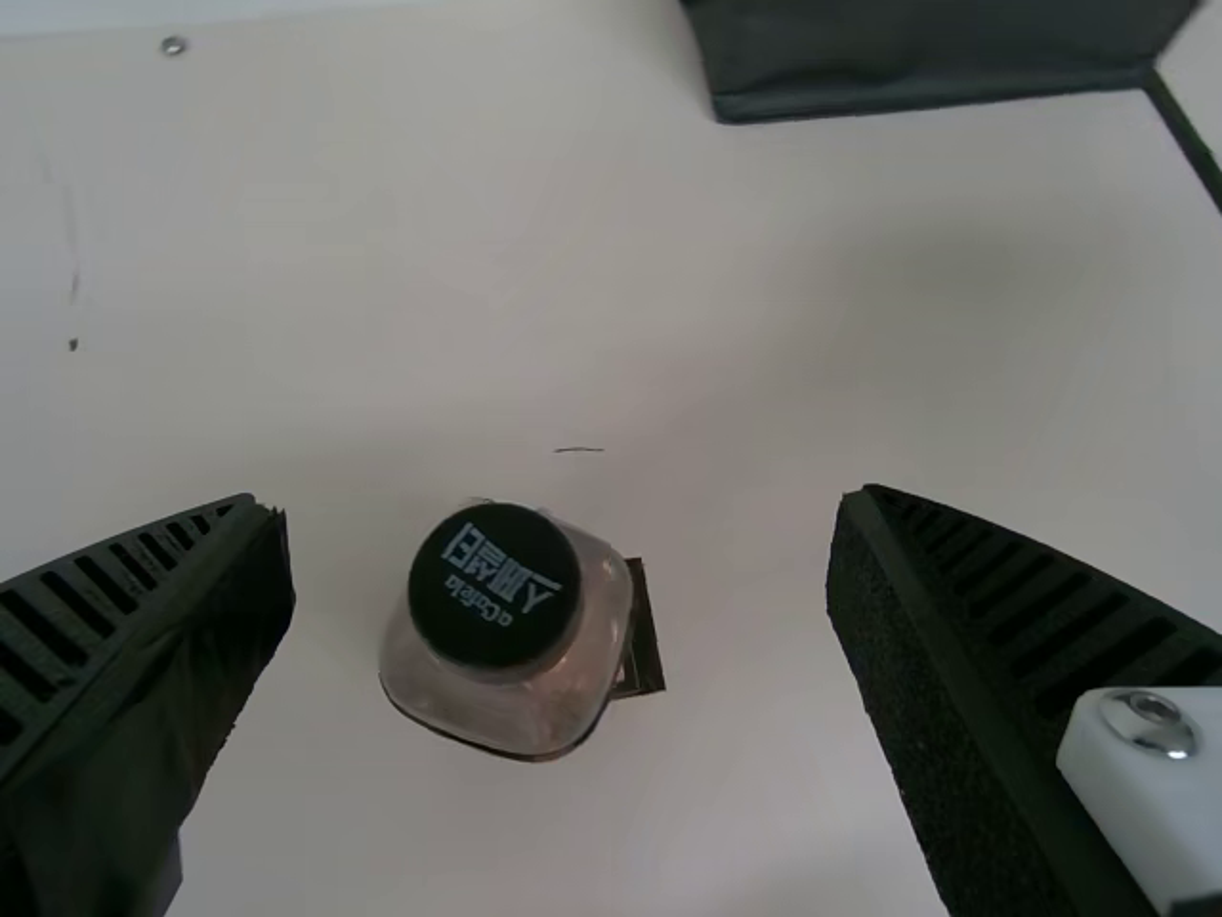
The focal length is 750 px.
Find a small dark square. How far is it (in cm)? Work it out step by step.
Location: (642, 642)
Opposite edges: (638, 558), (638, 696)
Size in pixels = 696 − 558 = 138 px
Physical size ≈ 5.9 cm
Distance from the camera = focal length × physical size ÷ size in pixels = 750 × 5.9 ÷ 138 = 32.1 cm
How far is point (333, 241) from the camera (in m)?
0.396
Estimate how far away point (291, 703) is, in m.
0.305
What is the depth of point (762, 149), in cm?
43.8
